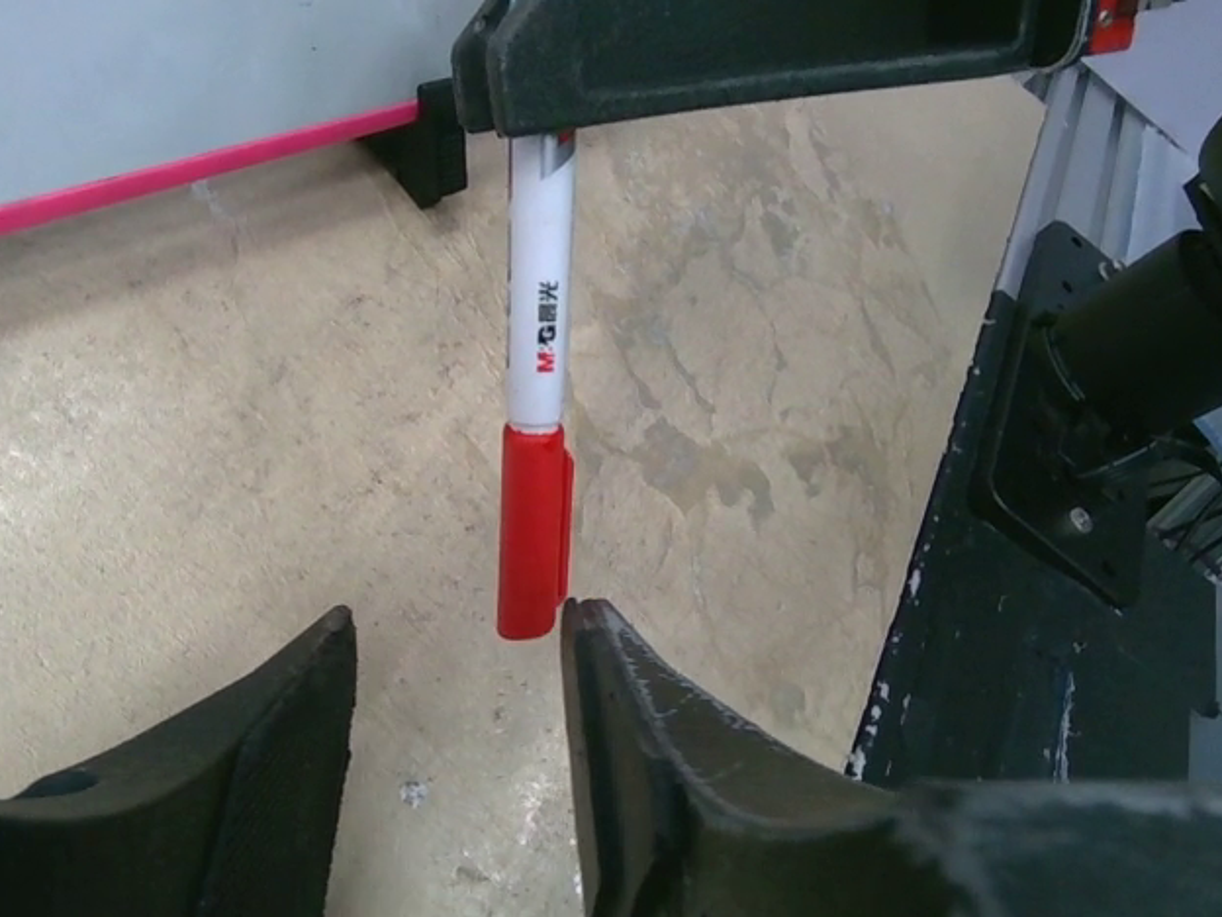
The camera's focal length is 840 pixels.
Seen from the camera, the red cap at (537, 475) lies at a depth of 144 millimetres.
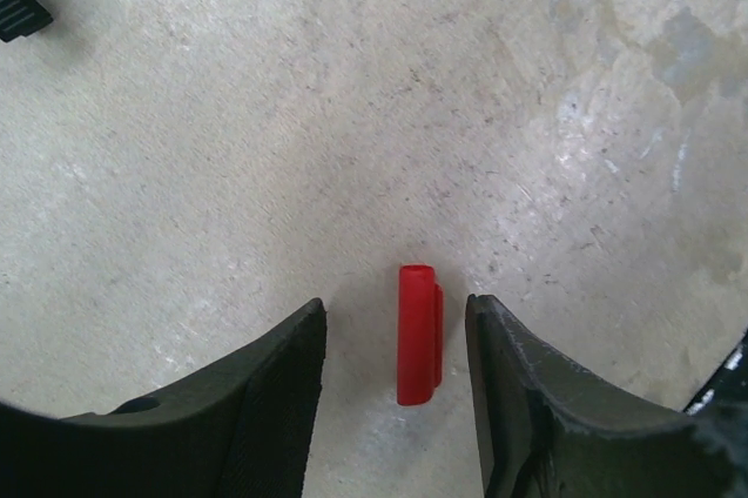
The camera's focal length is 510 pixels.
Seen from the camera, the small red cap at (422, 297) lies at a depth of 153 millimetres.
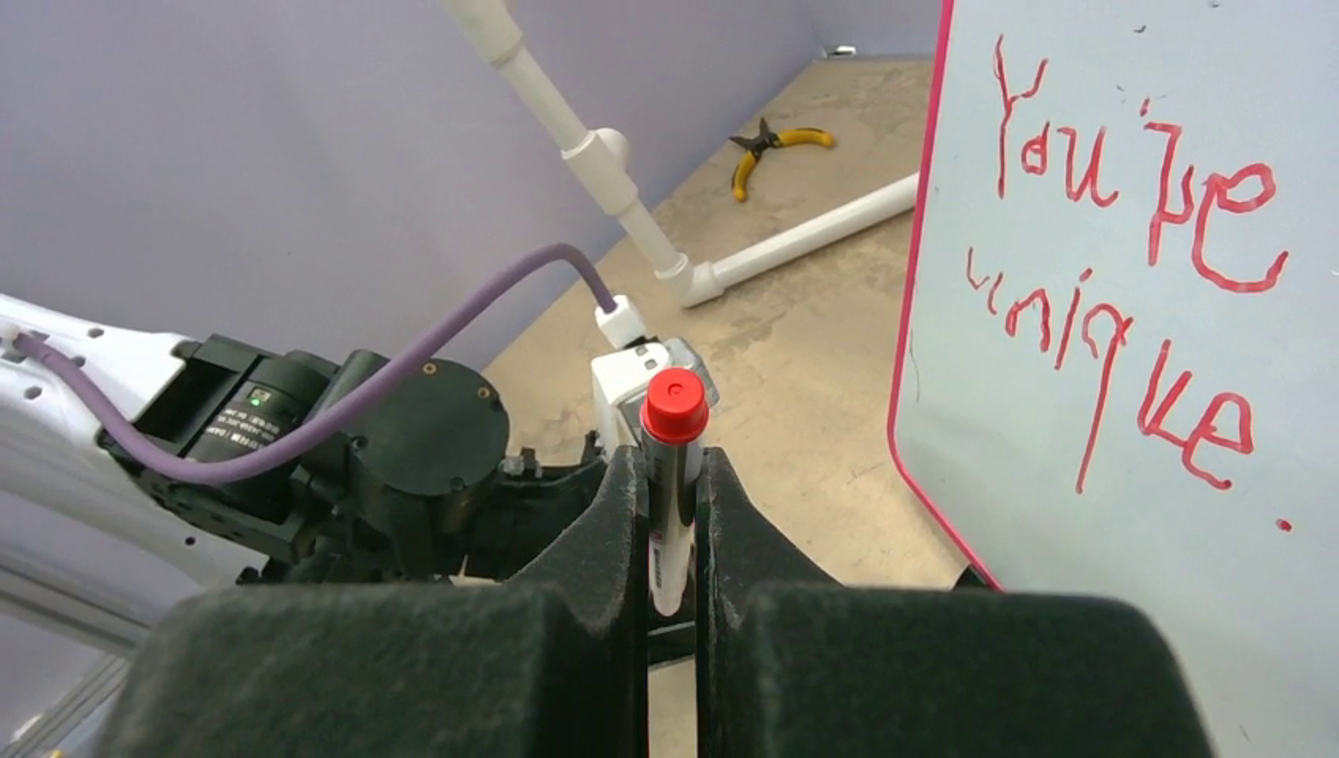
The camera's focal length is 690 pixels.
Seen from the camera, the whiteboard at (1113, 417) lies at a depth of 241 millimetres.
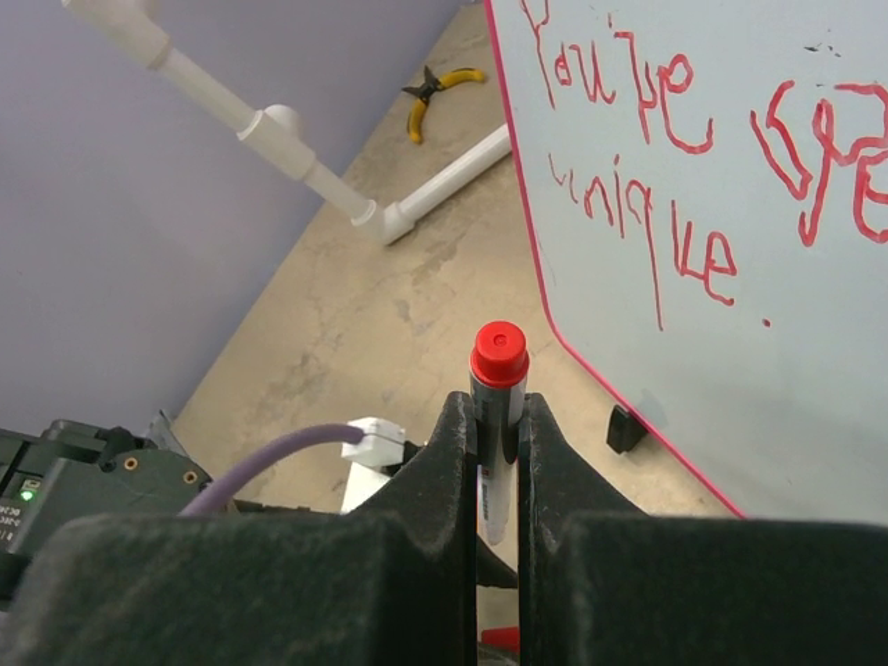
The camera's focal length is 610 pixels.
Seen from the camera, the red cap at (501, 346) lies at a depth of 109 millimetres.
